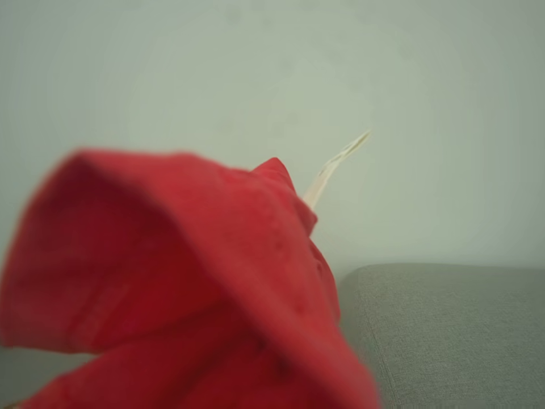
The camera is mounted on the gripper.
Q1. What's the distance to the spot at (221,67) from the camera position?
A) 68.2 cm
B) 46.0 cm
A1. B)

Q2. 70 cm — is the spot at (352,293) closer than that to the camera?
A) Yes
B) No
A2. A)

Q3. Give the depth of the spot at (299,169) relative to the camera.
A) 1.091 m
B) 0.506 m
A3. B)

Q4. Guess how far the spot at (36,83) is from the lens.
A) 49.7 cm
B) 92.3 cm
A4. A)

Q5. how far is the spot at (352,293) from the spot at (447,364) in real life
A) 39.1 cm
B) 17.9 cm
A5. B)

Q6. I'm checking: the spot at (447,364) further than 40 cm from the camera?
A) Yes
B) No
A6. B)

